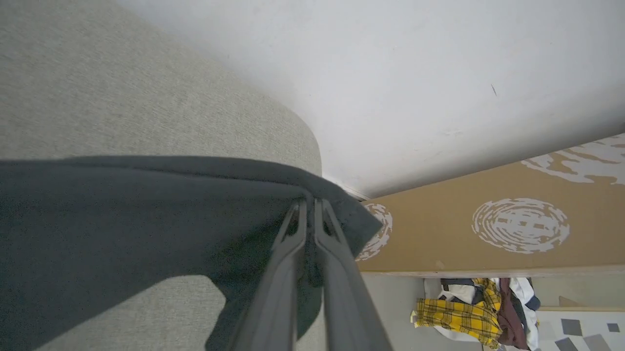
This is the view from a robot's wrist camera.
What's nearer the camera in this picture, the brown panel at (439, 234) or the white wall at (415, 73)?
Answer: white wall
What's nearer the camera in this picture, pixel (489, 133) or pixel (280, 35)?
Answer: pixel (280, 35)
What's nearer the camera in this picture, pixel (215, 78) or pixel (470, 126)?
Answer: pixel (215, 78)
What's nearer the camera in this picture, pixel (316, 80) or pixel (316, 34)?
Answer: pixel (316, 34)
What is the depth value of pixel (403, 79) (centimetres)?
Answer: 42.2
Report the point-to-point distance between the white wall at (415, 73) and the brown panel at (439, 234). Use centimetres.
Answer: 43.1
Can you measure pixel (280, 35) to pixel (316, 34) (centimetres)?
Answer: 5.3
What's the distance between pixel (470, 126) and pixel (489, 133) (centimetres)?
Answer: 6.1
